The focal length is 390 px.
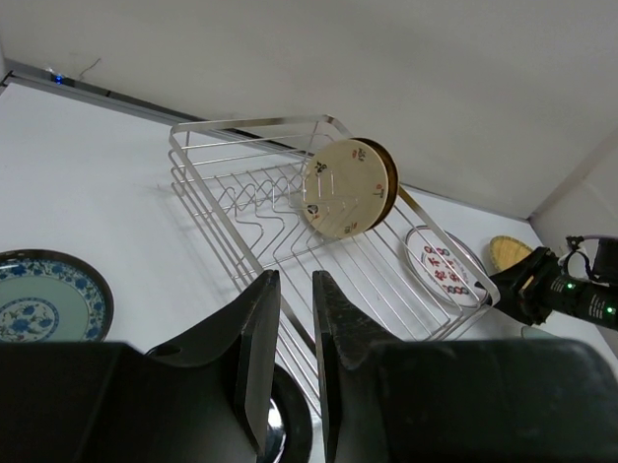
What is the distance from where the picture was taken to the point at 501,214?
0.984 meters

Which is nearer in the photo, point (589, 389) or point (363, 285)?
point (589, 389)

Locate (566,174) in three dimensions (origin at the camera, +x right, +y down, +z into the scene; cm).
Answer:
(61.8, -13.6, 91.7)

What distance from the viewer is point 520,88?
734mm

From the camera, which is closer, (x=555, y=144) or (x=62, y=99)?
(x=62, y=99)

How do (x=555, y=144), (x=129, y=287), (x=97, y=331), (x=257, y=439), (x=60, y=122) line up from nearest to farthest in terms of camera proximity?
1. (x=257, y=439)
2. (x=97, y=331)
3. (x=129, y=287)
4. (x=60, y=122)
5. (x=555, y=144)

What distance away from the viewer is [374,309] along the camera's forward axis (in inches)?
22.24

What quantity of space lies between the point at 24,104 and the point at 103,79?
124mm

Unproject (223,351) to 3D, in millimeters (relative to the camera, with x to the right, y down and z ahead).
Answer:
(-16, 22, 72)

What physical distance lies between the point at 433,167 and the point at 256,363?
2.719ft

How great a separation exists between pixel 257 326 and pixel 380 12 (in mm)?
646

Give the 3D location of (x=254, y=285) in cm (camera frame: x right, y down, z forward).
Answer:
(-1.8, 1.8, 12.6)

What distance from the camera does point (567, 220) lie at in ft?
3.062

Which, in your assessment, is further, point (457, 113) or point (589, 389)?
point (457, 113)

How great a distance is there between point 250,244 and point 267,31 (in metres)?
0.340

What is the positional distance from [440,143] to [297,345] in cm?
55.0

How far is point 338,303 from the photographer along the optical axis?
10.6 centimetres

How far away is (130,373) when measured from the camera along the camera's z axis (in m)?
0.037

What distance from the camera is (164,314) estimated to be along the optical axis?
0.433 metres

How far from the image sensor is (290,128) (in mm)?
736

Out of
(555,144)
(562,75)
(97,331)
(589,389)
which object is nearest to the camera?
(589,389)

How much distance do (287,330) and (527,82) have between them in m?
0.653

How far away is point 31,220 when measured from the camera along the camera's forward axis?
17.42 inches
